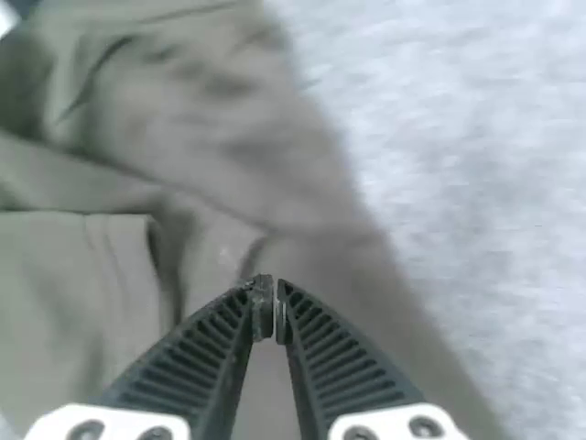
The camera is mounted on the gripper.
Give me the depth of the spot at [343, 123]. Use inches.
Depth: 6.4 in.
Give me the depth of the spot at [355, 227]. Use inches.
Depth: 6.2 in.
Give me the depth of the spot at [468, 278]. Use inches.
Depth: 7.1 in.
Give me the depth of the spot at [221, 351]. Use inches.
Depth: 3.5 in.
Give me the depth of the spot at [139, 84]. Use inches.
Depth: 5.6 in.
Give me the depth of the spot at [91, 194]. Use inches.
Depth: 5.7 in.
